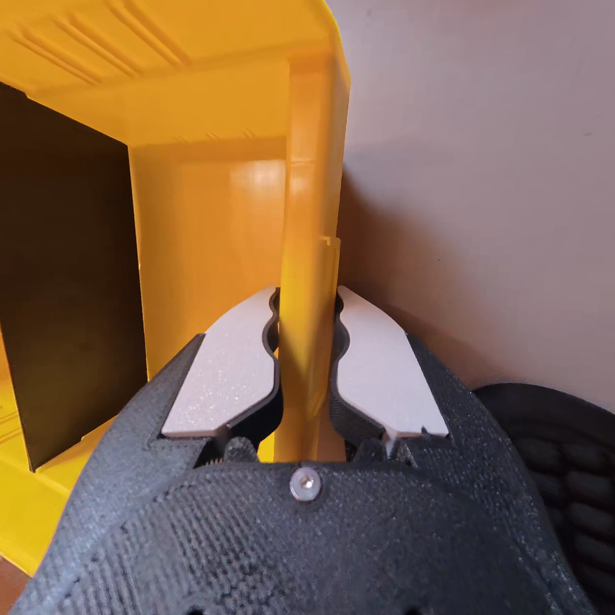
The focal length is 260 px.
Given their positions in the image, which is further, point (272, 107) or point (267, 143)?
point (267, 143)

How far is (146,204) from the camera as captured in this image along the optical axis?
0.177 metres

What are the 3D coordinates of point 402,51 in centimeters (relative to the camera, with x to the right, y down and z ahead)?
(4.4, -11.9, 12.0)

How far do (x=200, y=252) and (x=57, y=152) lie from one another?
3.32 inches

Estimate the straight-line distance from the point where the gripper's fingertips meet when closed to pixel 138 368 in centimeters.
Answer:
15.4

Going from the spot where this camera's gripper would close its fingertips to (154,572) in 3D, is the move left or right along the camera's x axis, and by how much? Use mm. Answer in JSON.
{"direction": "left", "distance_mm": 23}

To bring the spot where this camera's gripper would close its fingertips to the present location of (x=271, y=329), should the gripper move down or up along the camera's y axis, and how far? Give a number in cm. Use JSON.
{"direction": "down", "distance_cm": 1.8}

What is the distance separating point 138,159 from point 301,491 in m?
0.213

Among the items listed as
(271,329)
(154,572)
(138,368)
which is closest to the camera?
(154,572)

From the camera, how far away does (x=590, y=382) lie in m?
0.119

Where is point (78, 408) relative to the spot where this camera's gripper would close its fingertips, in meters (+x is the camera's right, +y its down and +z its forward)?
(-0.145, 0.073, 0.020)

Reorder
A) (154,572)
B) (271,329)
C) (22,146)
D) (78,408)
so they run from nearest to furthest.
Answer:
(154,572), (271,329), (22,146), (78,408)

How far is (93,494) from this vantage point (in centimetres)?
5.1

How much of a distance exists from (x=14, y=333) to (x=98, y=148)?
0.373 ft

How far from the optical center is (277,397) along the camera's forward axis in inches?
2.91

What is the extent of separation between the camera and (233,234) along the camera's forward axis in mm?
161

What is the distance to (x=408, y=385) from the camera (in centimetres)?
7.5

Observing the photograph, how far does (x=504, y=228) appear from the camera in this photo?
0.119 meters

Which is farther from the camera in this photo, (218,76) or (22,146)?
(22,146)

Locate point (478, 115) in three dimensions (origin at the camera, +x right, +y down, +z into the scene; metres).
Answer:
(0.076, -0.086, 0.115)

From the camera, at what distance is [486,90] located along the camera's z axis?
0.112 m

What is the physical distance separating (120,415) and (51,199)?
0.463 feet

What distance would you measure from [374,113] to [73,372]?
0.225 m

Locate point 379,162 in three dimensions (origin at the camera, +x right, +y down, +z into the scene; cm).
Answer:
(3.6, -7.4, 13.1)

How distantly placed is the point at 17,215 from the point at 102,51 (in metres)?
0.087

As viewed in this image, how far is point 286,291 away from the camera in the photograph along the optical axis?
103 millimetres

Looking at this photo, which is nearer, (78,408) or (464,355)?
(464,355)
